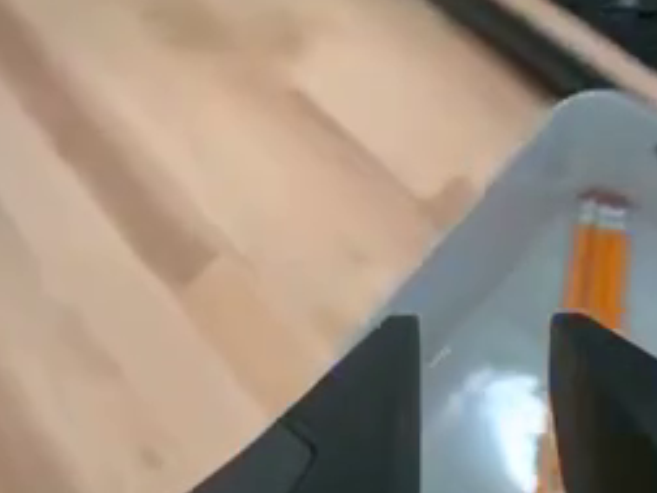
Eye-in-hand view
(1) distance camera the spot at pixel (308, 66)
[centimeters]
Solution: 50.6 cm
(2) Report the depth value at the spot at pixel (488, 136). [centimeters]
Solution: 45.4 cm
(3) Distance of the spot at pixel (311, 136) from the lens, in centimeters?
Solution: 48.4 cm
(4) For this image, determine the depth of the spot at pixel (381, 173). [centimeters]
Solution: 46.2 cm
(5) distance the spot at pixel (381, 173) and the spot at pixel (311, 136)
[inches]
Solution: 2.0 in
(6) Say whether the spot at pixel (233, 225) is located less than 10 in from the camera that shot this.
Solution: nope
